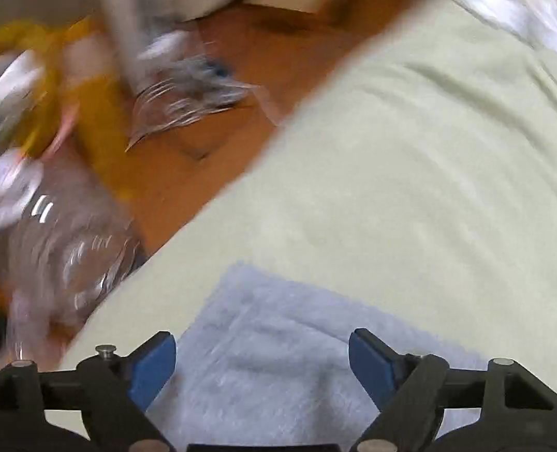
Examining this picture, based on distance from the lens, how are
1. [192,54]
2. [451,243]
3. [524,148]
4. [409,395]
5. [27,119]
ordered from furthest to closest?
[192,54] → [27,119] → [524,148] → [451,243] → [409,395]

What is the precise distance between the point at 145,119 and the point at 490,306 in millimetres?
1026

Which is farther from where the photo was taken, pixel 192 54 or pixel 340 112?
pixel 192 54

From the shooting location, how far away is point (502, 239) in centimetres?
28.0

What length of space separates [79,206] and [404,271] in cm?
47.8

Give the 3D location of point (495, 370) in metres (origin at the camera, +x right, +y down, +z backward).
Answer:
(0.059, 0.038, -0.088)

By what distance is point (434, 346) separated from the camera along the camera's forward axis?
23.2cm

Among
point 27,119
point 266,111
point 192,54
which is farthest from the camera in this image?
point 192,54

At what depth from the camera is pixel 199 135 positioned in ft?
3.29

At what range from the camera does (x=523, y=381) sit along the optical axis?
8.1 centimetres

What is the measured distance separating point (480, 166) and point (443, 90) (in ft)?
0.33

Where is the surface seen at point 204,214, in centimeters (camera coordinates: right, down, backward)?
(-5.9, -0.9, -30.7)

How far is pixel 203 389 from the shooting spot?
0.22m

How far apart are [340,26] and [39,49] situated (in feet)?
3.39

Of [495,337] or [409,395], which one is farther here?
[495,337]

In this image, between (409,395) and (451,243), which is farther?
(451,243)

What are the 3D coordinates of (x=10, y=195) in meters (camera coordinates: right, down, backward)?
(-0.344, -0.045, -0.410)

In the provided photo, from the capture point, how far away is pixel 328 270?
0.27m

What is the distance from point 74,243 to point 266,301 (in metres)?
0.41

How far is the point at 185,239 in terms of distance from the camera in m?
0.29

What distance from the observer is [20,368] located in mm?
80

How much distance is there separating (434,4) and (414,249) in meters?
0.41

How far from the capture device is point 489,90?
0.37 m
